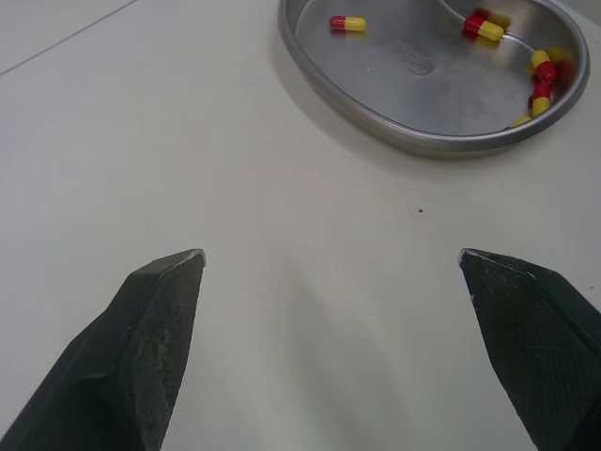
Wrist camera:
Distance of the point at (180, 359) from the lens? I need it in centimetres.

8 centimetres

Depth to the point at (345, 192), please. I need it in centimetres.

19 centimetres

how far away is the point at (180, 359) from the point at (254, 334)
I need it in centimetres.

9 centimetres

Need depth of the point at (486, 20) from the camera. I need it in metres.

0.22 metres

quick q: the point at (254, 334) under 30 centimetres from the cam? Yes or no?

yes

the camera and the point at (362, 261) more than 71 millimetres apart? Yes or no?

yes

